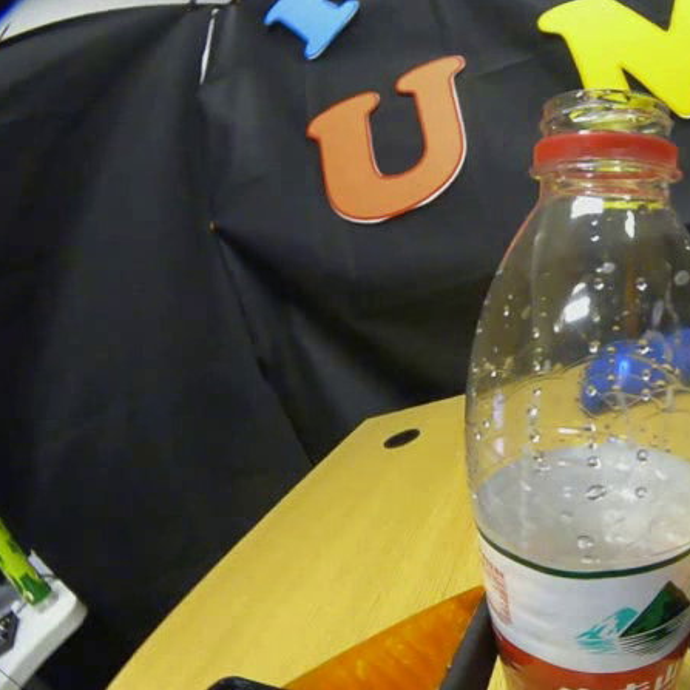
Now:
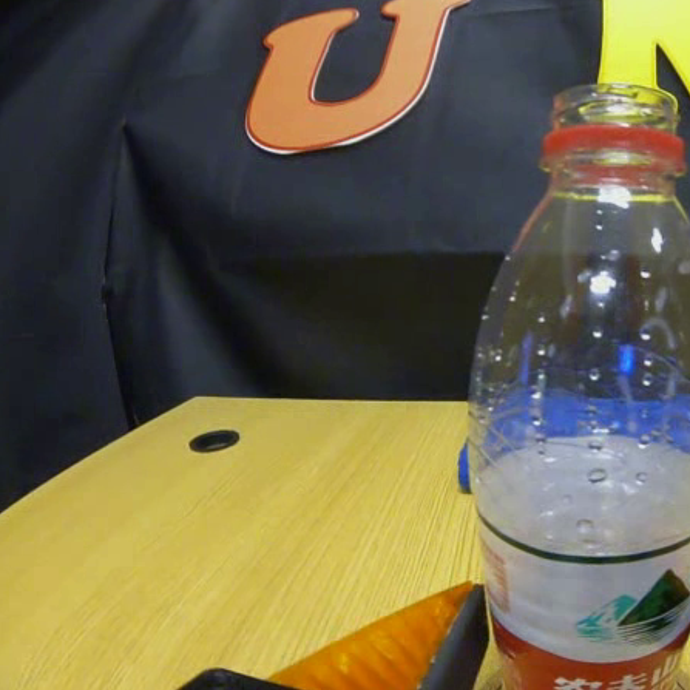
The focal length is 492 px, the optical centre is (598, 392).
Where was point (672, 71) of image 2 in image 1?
[640, 85]
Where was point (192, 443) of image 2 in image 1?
[385, 444]
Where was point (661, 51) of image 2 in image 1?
[626, 72]
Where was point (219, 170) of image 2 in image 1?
[326, 246]
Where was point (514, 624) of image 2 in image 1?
moved
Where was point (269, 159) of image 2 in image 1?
[367, 229]
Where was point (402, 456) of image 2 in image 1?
hidden
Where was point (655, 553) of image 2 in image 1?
moved
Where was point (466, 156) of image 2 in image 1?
[519, 192]
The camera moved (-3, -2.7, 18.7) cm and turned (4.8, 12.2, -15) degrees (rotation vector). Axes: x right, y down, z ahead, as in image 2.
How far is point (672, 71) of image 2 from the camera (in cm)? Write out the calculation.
Same point in image 1: (640, 85)
Lens distortion: too large to triangulate
Depth: about 42.0 cm
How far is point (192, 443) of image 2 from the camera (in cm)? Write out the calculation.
Same point in image 1: (385, 444)
Lens distortion: too large to triangulate
Depth: about 33.9 cm
